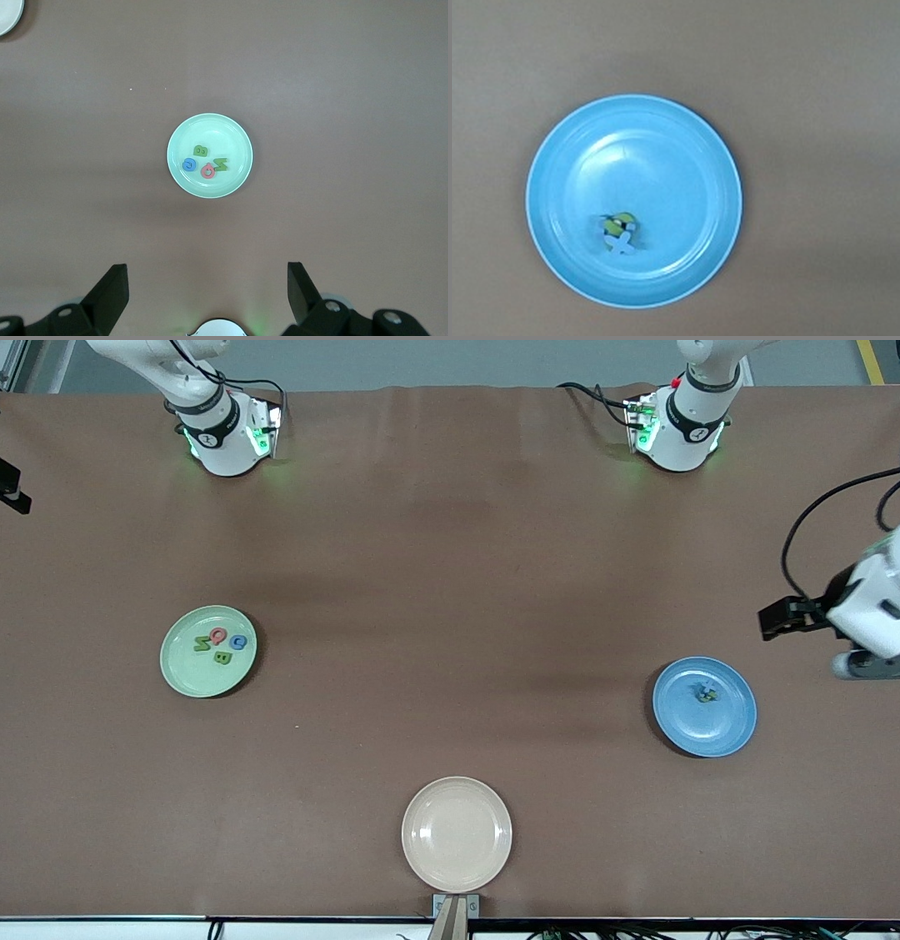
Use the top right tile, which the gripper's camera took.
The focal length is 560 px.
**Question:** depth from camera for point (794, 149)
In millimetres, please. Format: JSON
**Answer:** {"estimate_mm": 537}

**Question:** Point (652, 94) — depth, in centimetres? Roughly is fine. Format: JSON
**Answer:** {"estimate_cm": 53}

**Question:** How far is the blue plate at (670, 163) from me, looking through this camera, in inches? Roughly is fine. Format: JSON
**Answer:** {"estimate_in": 21}

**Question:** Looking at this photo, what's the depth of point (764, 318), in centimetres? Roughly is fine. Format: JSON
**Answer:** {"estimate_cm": 55}

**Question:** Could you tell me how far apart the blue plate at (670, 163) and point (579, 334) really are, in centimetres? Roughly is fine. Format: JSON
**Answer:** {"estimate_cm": 20}

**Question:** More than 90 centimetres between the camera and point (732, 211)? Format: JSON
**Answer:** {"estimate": false}

